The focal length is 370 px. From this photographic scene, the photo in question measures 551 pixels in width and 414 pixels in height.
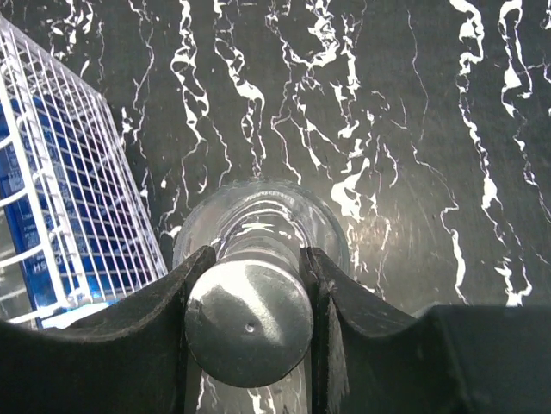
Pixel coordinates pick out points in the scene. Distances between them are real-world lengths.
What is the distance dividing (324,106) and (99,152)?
0.695 feet

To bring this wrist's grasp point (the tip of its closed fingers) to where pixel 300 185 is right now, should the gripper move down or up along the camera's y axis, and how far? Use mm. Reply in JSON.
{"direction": "up", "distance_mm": 38}

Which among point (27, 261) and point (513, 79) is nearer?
point (27, 261)

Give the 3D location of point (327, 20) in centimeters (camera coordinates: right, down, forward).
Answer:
(5.2, -18.4, 36.9)

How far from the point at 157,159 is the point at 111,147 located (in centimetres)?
4.3

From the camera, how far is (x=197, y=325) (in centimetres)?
9.8

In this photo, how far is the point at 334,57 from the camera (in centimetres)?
36.2

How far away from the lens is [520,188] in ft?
1.071

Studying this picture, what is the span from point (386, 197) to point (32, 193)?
10.66 inches

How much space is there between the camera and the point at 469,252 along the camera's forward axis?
0.323 meters

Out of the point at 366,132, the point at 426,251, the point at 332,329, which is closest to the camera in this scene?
the point at 332,329

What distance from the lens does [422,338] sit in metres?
0.036

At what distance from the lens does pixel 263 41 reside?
37.2cm

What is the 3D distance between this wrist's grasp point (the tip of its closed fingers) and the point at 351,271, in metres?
0.200

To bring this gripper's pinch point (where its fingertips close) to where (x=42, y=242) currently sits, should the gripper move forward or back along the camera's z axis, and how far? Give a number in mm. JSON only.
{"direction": "forward", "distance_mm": 62}

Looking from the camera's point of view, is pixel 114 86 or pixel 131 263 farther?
pixel 114 86

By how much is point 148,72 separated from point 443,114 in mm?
291

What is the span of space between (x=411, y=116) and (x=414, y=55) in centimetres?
6.1

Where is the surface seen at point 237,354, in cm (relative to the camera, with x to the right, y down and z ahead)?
(-1.0, 3.9, 9.8)

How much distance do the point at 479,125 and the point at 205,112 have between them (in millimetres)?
258

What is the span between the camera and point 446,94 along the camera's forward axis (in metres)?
0.346

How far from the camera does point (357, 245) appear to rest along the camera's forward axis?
0.333m

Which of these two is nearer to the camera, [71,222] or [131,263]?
[71,222]

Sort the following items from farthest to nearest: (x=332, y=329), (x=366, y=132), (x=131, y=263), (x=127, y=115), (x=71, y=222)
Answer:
1. (x=127, y=115)
2. (x=366, y=132)
3. (x=131, y=263)
4. (x=71, y=222)
5. (x=332, y=329)

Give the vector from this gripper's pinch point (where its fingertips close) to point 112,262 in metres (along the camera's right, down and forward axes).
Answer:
(-0.113, 0.022, 0.125)

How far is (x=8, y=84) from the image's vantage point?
243 mm

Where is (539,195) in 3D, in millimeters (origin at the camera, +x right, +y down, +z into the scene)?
(232, -10, 324)
